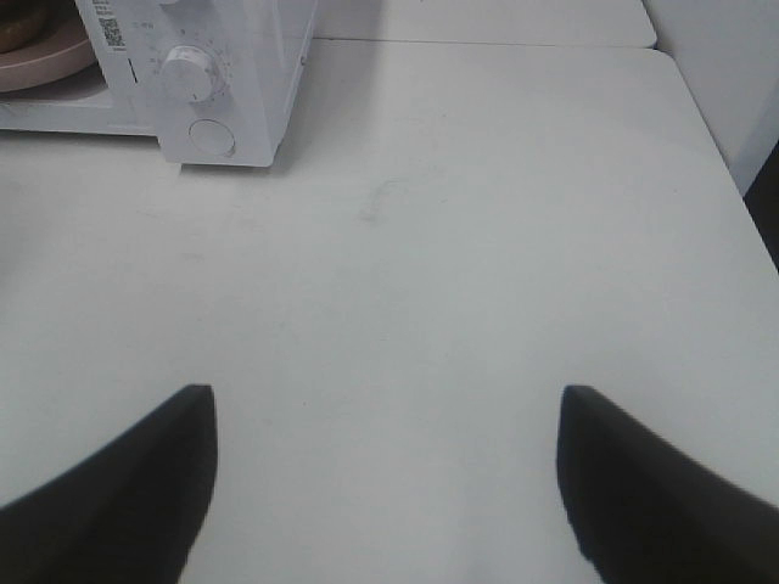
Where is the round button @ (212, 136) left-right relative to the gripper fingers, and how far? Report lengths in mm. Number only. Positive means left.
137
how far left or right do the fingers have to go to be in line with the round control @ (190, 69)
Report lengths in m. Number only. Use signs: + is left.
0.135
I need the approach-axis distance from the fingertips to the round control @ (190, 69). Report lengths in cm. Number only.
35.9
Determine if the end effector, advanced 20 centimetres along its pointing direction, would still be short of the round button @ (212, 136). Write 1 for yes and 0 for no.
1
